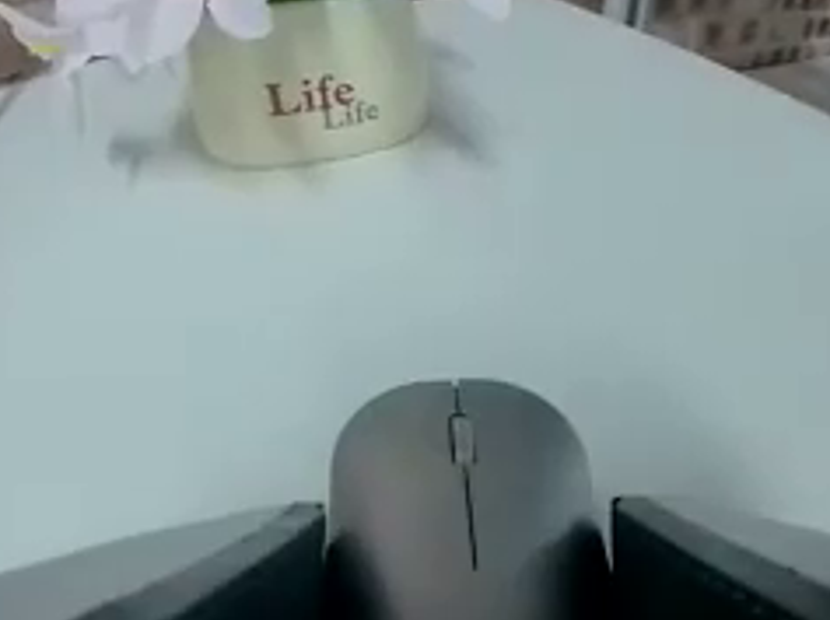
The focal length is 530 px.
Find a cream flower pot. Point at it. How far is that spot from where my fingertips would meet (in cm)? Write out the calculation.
Where the fingertips would meet: at (497, 490), depth ≈ 11.0 cm
Cream flower pot: at (337, 71), depth ≈ 22.6 cm
Ahead = object depth − fingertip depth = 22.6 − 11.0 = 11.6 cm
Right of the fingertips ≈ -6.3 cm
Down from the fingertips ≈ -13.1 cm
Distance = √(ahead² + right² + down²) = √(11.6² + (-6.3)² + (-13.1)²) = 18.6 cm
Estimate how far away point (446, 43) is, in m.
0.393
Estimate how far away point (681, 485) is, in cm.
12.8
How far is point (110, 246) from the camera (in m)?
0.199
